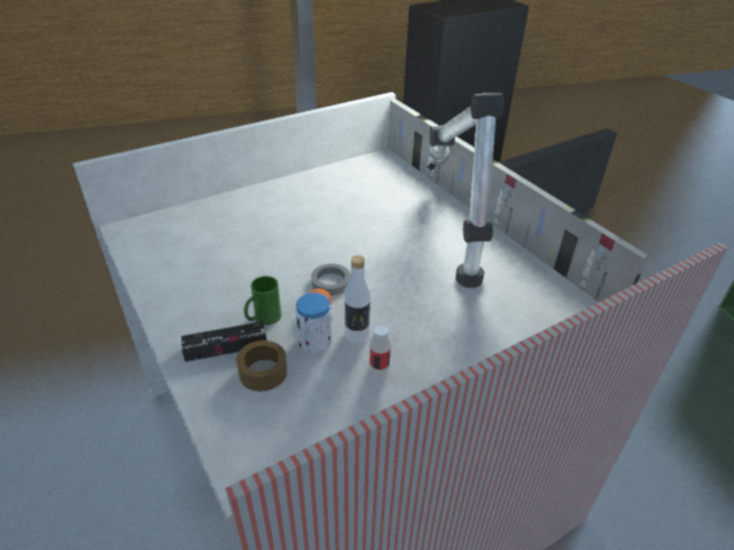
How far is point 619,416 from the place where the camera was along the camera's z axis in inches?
55.88

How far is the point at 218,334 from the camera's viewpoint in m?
1.317

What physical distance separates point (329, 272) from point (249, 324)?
0.303 meters

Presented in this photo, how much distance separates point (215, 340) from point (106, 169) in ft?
2.261

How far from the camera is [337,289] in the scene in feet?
4.854

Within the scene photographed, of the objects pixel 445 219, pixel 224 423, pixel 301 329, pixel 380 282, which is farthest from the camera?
pixel 445 219

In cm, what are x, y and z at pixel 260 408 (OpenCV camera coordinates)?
(-22.5, 28.3, 120.4)

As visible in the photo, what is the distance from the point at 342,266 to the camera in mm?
1546

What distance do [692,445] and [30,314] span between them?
279.5 cm

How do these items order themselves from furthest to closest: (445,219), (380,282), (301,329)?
(445,219) > (380,282) > (301,329)

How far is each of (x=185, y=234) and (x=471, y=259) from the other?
84.5 cm

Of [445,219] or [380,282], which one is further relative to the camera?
[445,219]

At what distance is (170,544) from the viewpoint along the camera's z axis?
1776 millimetres

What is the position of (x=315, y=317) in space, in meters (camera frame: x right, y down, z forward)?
(-0.113, 0.095, 1.258)

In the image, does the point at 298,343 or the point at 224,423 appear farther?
the point at 298,343

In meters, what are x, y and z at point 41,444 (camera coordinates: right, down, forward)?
(-1.171, 0.609, 2.046)

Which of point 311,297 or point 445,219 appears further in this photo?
point 445,219

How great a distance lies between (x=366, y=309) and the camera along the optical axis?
4.265ft

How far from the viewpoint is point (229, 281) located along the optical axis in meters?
1.526

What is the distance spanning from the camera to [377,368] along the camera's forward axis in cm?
127.1

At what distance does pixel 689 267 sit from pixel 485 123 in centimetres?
53.0

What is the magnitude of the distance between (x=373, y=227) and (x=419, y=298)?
34.5cm

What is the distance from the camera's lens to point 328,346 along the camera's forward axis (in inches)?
52.55
